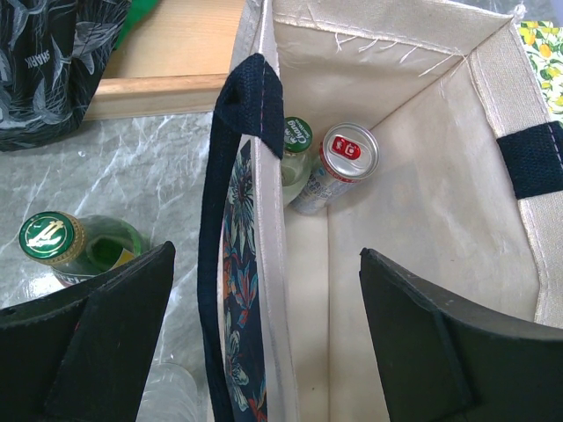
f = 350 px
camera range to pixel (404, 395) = 9.6 centimetres
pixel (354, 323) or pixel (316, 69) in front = pixel (316, 69)
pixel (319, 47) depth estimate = 20.1 centimetres
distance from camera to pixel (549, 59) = 55.8 centimetres
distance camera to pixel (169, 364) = 34.2 centimetres
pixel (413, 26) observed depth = 18.7 centimetres
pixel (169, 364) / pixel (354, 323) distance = 19.1 centimetres
